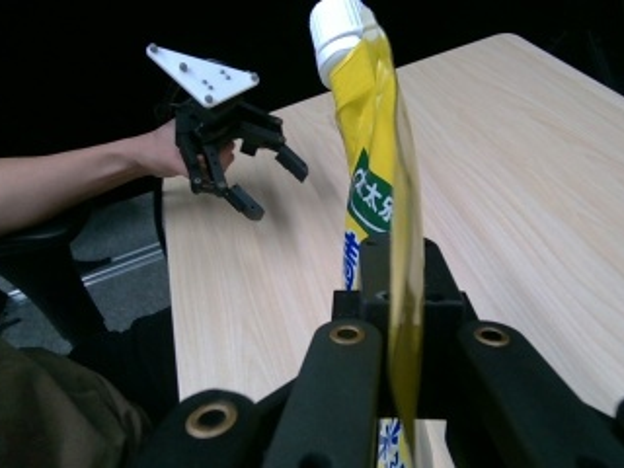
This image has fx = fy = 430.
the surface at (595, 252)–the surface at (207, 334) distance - 0.375m.
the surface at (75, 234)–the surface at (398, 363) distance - 0.561m.
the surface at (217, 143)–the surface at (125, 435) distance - 0.307m.
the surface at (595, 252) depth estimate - 0.369m.
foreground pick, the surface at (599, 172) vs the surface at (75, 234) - The surface at (599, 172).
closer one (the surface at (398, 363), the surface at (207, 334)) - The surface at (398, 363).
